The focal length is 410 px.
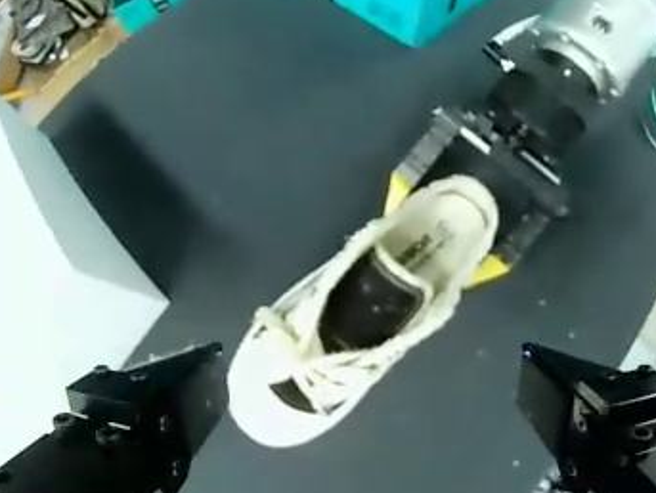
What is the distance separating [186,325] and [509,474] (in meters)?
0.31

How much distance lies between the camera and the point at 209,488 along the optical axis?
0.30 metres

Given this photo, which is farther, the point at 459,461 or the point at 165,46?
the point at 165,46

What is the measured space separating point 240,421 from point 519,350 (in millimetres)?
235

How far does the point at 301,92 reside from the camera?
393mm

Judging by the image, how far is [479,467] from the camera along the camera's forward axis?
0.29m

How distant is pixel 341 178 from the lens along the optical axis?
36.5 centimetres

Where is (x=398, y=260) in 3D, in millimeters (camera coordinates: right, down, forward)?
(56, 12, 317)

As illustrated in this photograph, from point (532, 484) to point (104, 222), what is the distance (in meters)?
0.48

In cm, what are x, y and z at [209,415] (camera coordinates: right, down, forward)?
(-3.2, 4.5, 9.8)

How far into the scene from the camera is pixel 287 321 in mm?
262

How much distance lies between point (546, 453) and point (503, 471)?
0.136ft

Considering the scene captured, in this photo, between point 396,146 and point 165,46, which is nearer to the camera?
point 396,146

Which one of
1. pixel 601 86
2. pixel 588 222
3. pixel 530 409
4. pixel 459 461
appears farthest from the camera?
pixel 588 222

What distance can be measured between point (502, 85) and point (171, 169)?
314mm

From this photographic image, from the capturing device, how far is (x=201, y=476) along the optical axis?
12.03 inches

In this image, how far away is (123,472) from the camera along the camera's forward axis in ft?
0.20

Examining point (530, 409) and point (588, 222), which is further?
point (588, 222)

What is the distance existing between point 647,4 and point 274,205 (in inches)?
14.12

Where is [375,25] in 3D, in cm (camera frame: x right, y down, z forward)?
(5.0, -25.0, 40.9)

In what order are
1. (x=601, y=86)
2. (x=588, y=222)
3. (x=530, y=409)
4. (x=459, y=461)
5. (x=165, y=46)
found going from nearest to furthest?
(x=530, y=409)
(x=601, y=86)
(x=459, y=461)
(x=588, y=222)
(x=165, y=46)

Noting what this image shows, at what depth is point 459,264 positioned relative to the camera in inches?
11.72

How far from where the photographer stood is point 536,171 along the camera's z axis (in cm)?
27.6
